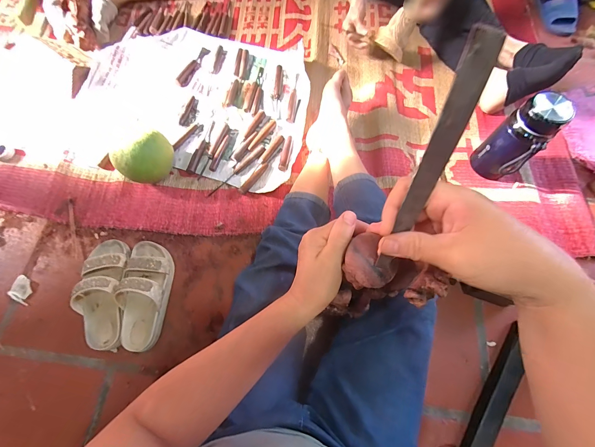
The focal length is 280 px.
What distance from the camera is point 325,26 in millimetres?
935

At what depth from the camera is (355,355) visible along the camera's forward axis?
16.50 inches

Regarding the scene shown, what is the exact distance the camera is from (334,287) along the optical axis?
289 mm

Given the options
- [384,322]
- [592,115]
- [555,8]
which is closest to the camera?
[384,322]

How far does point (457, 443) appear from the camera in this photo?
529mm

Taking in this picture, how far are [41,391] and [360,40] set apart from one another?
1149 mm

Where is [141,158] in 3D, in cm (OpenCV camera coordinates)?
(-35.1, -14.6, 64.1)

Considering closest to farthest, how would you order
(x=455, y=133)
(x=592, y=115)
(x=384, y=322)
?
(x=455, y=133)
(x=384, y=322)
(x=592, y=115)

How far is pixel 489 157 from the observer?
0.693 meters

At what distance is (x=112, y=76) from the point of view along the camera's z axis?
843 mm

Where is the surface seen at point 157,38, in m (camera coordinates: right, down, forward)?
(-0.436, -0.577, 0.886)

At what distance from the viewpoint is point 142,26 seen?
900 mm

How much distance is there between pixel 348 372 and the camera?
0.416m

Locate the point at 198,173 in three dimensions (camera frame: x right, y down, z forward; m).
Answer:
(-0.261, -0.132, 0.747)

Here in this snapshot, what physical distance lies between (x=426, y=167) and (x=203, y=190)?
632 mm

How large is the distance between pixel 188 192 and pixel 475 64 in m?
0.690

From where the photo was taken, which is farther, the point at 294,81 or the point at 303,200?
the point at 294,81

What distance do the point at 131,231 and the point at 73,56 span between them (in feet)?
1.840

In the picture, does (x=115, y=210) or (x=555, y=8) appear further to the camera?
(x=555, y=8)

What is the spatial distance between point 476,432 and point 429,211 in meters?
0.547

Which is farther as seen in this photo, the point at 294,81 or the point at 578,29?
the point at 578,29

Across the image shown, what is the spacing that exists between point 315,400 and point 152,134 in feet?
2.082

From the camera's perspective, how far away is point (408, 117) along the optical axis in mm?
809
